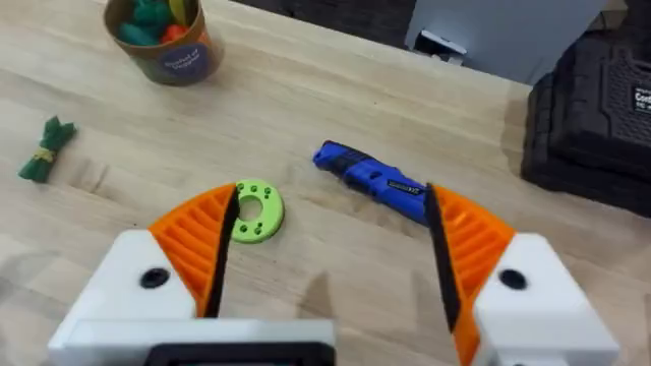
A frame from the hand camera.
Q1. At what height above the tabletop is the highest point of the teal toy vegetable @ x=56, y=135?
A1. 1.1 in

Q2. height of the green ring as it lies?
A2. 0.9 in

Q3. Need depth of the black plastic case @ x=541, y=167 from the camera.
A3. 19.8 in

